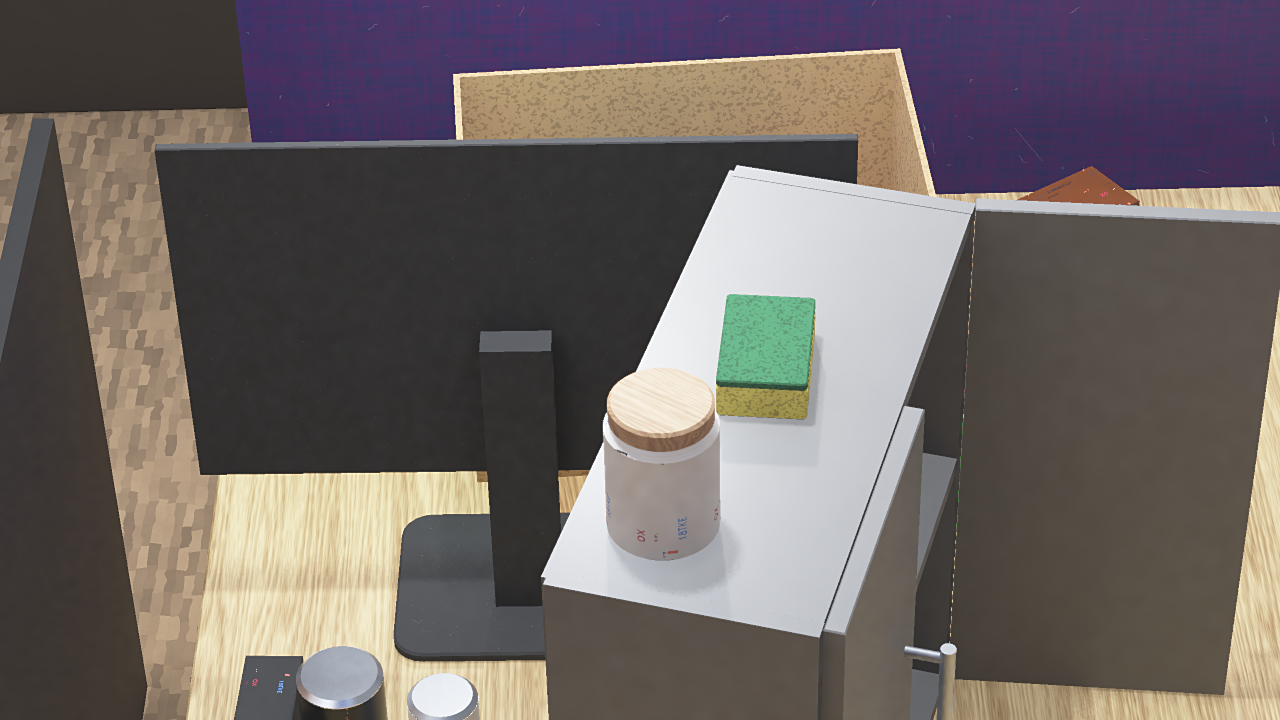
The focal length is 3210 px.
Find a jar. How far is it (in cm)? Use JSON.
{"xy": [662, 464], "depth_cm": 193.5}
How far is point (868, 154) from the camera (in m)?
2.937
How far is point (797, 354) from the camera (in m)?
2.098
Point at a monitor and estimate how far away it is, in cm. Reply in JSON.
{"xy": [440, 327], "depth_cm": 247.6}
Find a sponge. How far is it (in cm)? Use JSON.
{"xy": [765, 356], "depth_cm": 209.7}
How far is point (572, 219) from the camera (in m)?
2.410
